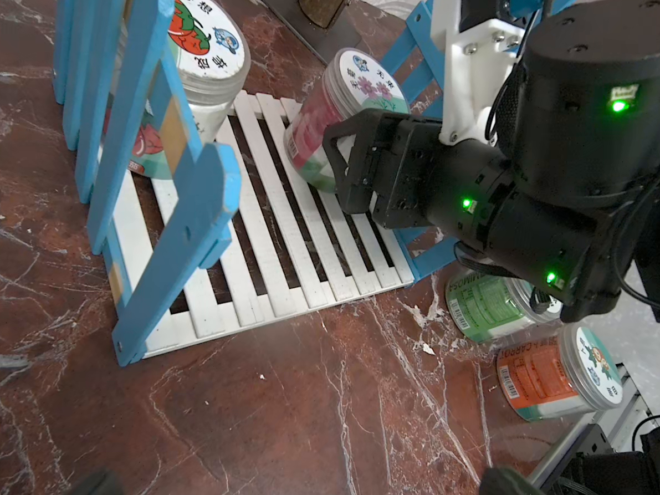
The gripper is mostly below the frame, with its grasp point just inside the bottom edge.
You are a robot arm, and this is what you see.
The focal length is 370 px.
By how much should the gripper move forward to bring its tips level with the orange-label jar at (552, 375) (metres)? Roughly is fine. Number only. 0.23
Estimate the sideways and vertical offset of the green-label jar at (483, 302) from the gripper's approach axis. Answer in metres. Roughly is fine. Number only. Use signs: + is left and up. -0.20, -0.11
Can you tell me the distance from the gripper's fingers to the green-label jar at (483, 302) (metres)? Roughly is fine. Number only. 0.36
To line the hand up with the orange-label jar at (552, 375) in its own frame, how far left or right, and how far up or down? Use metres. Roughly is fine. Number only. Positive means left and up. -0.26, -0.17
